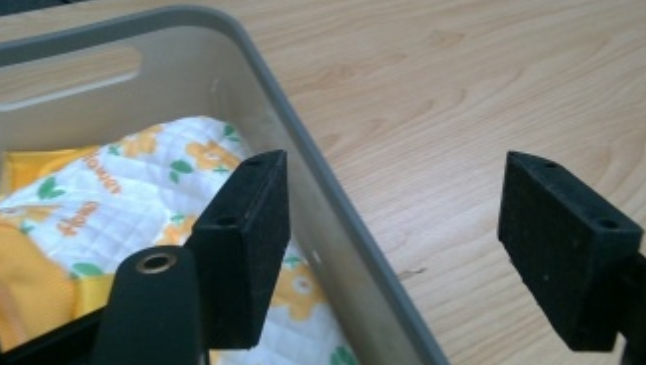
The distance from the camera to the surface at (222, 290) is seventy-five millimetres.
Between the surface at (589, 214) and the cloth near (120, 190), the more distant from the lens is the cloth near (120, 190).
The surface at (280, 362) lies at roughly one hundred ninety-six millimetres from the camera.
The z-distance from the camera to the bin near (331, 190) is one hundred eighty-one millimetres.
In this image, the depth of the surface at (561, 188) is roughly seventy-nine millimetres.
